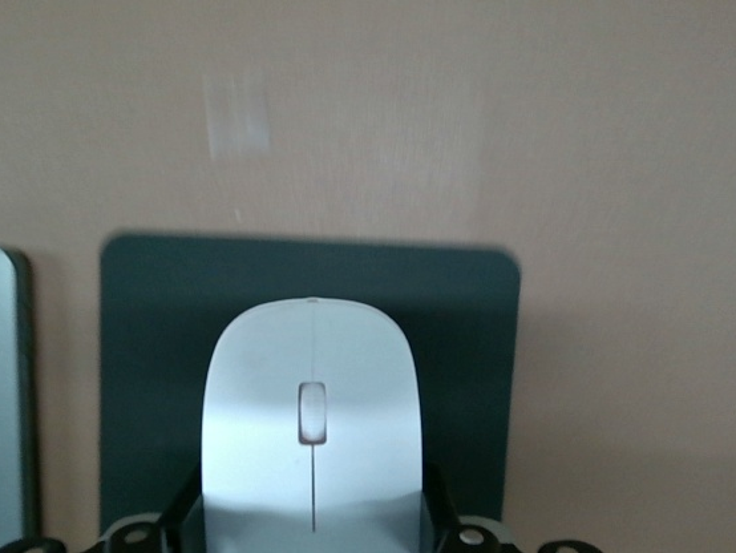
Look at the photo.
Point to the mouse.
312,432
